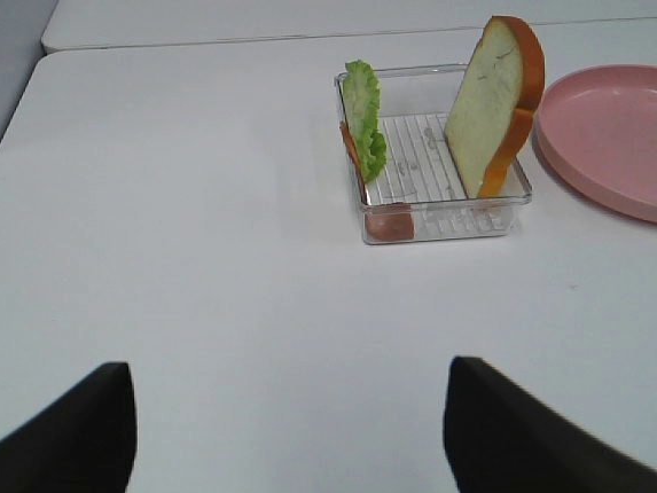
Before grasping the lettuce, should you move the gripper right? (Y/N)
Y.
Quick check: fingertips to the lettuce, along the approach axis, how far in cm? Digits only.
38.9
